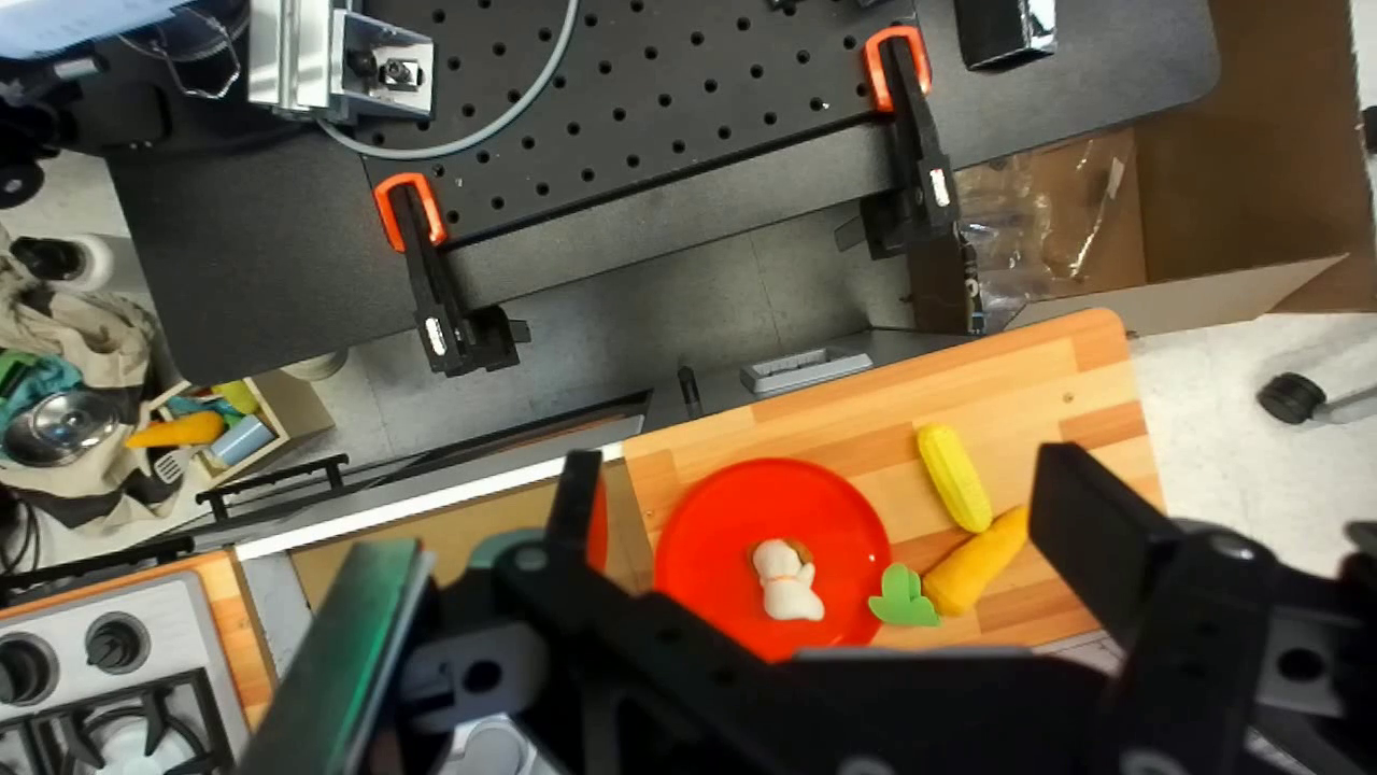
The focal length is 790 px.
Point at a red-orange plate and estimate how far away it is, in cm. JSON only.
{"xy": [767, 498], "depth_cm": 63.0}
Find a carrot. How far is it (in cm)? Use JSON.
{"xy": [963, 574], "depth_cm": 60.2}
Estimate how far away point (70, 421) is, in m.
1.090
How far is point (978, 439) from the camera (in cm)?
61.9
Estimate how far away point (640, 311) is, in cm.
133.9
